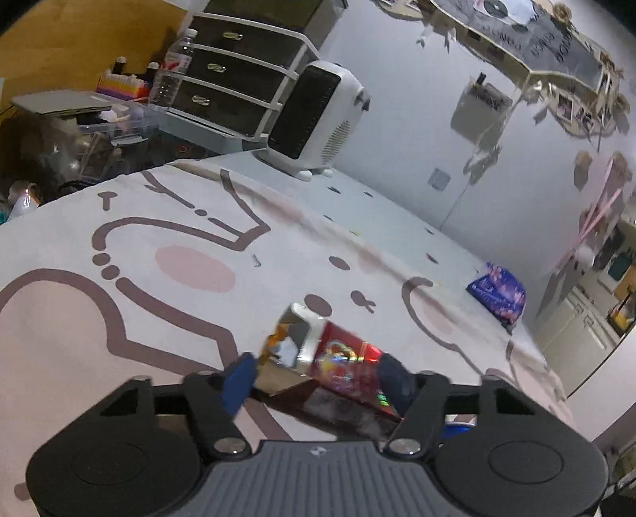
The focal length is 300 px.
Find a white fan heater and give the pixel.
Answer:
(314, 119)

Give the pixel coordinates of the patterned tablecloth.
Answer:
(179, 318)

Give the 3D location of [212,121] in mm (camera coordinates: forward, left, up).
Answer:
(594, 251, 402)

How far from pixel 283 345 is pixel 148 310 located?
0.085 meters

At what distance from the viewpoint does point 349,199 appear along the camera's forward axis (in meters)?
0.578

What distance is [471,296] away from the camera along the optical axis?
48.3 centimetres

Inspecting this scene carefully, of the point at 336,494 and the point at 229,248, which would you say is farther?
the point at 229,248

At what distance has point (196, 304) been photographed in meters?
0.180

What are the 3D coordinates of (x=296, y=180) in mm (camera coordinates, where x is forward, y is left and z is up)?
(515, 40, 199)

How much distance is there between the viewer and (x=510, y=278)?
1.566ft

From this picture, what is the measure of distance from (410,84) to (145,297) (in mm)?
844

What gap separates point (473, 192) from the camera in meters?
0.760

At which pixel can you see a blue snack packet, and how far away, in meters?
[496, 294], 0.466 meters

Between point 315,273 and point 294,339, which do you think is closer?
point 294,339

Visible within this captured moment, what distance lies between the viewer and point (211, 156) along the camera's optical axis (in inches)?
21.85

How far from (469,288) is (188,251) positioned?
0.467 m

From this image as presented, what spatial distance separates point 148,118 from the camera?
0.504 metres

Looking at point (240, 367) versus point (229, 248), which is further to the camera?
point (229, 248)

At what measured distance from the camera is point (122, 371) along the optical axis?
12.1 centimetres

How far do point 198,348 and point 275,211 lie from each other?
0.730 ft

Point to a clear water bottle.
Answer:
(171, 67)
